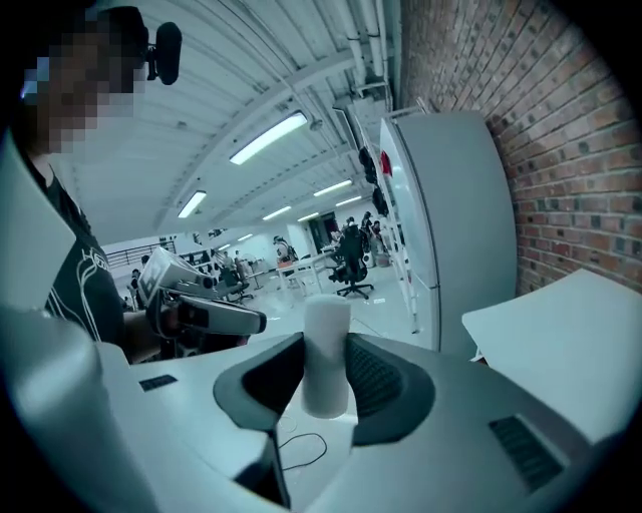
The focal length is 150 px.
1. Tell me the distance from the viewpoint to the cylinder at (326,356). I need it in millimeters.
97 mm.
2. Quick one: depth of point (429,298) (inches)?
26.8 in.
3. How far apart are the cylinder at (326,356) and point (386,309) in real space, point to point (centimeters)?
209.2 cm.
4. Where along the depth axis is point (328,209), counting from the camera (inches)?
165.4 in.
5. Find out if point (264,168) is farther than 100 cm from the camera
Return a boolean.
True
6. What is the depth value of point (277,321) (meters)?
2.474 m.
